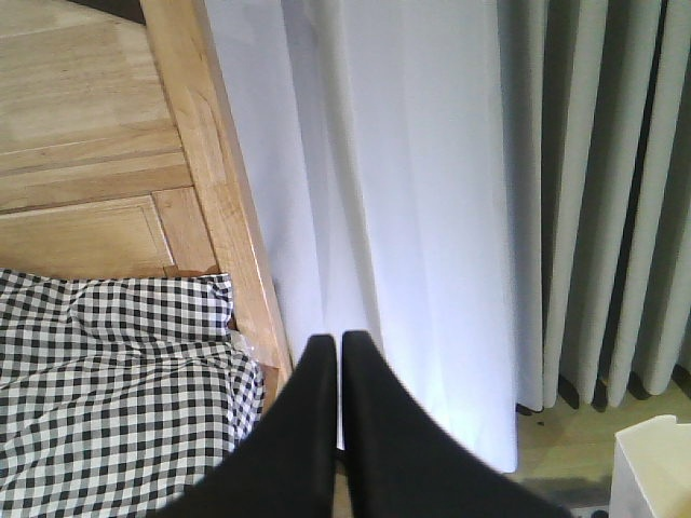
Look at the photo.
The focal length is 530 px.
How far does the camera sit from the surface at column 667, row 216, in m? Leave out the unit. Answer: 1.036
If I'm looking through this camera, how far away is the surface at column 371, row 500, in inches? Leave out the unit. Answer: 2.4
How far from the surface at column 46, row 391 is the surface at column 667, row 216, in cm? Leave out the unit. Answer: 108.8
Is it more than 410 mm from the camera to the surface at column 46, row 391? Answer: yes
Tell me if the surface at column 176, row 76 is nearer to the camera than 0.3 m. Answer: no
